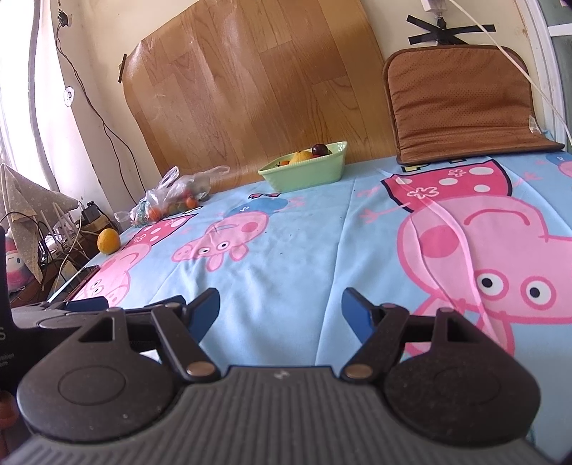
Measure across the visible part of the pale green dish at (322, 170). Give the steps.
Real size: about 14.7 cm
Edge pixels: (265, 179), (344, 159)
Size in the image = sqrt((344 - 265)^2 + (179 - 159)^2) = 81 px
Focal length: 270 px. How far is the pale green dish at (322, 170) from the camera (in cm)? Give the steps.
Distance from the camera = focal length * real size / size in the image = 270 * 14.7 / 81 = 49.0 cm
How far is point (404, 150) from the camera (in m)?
0.490
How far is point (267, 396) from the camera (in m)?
0.048
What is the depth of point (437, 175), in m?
0.333
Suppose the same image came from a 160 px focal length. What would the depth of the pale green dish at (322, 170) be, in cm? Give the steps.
Distance from the camera = focal length * real size / size in the image = 160 * 14.7 / 81 = 29.0 cm
